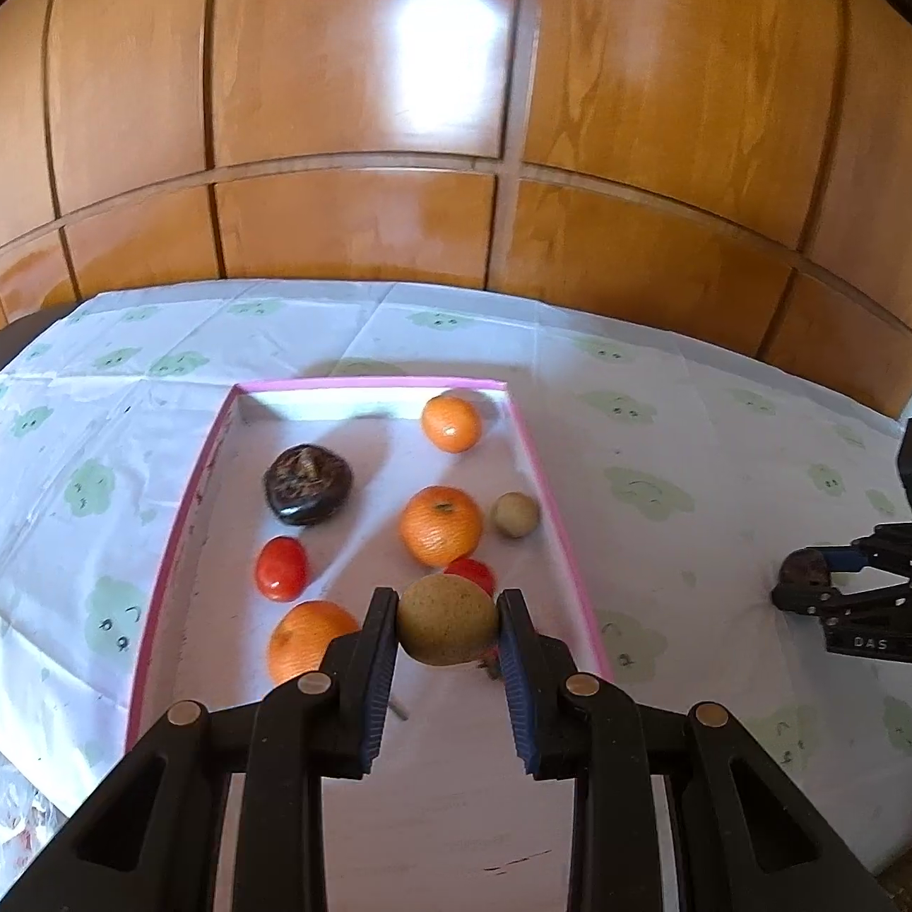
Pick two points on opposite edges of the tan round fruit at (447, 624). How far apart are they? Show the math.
Physical size: about 2.5 cm
Opposite edges: (447, 574), (447, 666)
Size in the image = 666 - 574 = 92 px
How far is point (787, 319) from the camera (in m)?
0.412
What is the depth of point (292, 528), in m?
0.220
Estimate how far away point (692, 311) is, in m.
0.449
